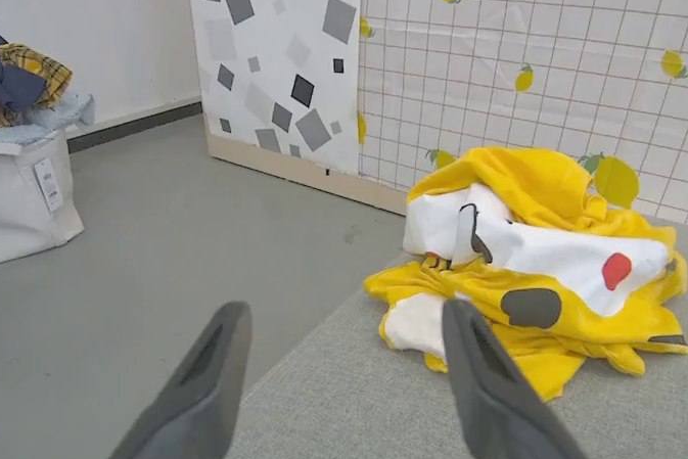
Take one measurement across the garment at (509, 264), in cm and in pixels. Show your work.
Real span ≈ 17.4 cm
Edges: (404, 237), (662, 304)
Span in the image = √((662 - 404)² + (304 - 237)²) = 267 px
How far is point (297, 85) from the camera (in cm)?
127.7
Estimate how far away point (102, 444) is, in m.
0.757
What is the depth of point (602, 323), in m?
0.285
